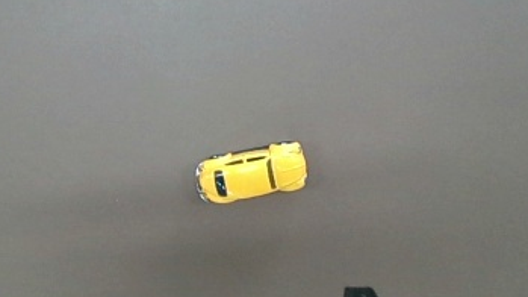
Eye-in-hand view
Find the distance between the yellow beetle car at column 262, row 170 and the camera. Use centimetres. about 57 centimetres
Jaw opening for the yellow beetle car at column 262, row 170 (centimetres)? about 4 centimetres
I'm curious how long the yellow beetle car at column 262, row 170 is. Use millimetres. about 107 millimetres
